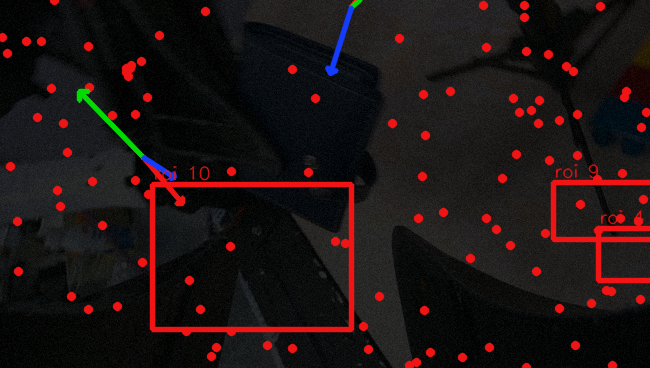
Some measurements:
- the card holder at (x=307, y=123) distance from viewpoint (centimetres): 16.4
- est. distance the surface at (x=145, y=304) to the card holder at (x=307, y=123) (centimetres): 11.5
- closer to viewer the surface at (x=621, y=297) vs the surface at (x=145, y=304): surface at (x=145, y=304)
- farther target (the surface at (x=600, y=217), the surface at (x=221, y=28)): surface at (x=600, y=217)
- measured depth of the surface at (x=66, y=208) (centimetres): 37.7
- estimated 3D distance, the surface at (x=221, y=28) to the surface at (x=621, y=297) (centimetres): 28.6
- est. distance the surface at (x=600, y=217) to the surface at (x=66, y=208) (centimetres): 50.4
